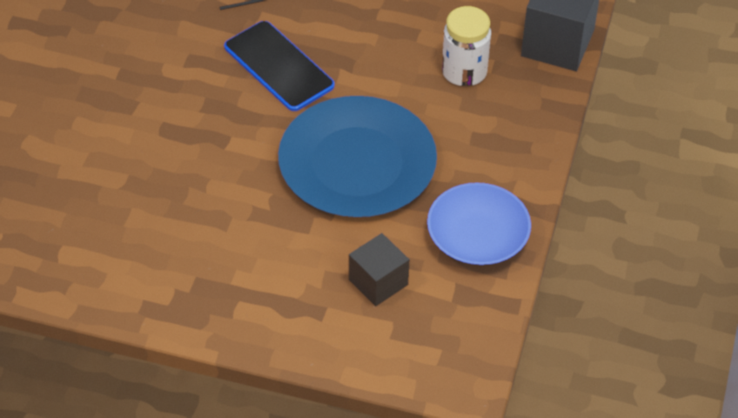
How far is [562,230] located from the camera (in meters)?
3.271

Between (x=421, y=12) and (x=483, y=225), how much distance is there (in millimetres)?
377

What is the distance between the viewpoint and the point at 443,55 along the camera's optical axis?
2.372 metres

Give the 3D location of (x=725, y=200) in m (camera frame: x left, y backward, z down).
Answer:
(-0.652, -3.319, -0.015)

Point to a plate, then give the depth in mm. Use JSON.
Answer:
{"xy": [357, 156], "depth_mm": 2306}

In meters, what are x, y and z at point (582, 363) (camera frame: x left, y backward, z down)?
(-0.364, -3.091, 0.263)

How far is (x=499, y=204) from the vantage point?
2.249 metres

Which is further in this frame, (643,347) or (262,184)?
(643,347)

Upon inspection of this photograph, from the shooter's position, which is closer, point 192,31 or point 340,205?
point 340,205

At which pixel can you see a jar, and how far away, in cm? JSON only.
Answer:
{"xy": [466, 46], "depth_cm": 232.6}

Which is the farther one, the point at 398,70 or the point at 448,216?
the point at 398,70

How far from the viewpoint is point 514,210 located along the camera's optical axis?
2.238m

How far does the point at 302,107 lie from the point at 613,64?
1308 mm

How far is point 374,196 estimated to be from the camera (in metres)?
2.262

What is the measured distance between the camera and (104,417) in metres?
3.010

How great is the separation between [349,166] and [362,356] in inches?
11.26

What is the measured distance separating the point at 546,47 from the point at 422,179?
273mm

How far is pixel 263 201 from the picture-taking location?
2263mm

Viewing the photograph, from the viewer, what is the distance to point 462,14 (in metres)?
2.336
